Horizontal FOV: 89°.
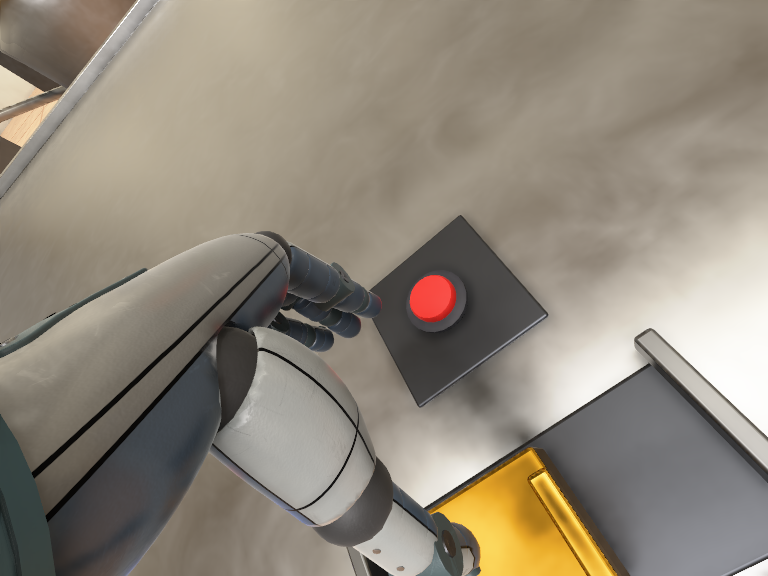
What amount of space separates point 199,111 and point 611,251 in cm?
62.8

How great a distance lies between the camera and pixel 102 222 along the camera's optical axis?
670 millimetres

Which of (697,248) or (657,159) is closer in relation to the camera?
(697,248)

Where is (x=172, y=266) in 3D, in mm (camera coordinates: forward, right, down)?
(88, -47, -5)

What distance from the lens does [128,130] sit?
769mm

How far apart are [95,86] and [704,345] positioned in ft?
4.500

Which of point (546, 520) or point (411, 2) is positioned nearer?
point (546, 520)

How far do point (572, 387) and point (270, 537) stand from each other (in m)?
0.232

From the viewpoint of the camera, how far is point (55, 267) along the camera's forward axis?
2.345ft

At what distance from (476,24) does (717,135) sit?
228 millimetres

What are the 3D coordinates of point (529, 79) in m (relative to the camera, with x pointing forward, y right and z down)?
(0.303, 0.112, -0.161)

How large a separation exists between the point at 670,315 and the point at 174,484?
0.230 m

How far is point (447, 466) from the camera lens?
0.235 m

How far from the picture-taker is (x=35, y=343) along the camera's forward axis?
0.201 feet

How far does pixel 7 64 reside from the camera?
156.61 inches

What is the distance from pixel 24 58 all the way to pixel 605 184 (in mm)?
2481

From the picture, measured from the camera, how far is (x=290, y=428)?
0.259ft

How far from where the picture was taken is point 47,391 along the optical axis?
0.052 metres

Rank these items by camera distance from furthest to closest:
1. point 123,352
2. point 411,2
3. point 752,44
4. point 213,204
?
point 213,204 → point 411,2 → point 752,44 → point 123,352

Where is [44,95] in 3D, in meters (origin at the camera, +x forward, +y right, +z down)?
(2.000, -1.728, -0.980)

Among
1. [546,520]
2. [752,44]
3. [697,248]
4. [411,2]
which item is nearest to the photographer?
[546,520]

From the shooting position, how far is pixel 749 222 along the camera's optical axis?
7.84 inches

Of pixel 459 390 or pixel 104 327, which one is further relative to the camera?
pixel 459 390
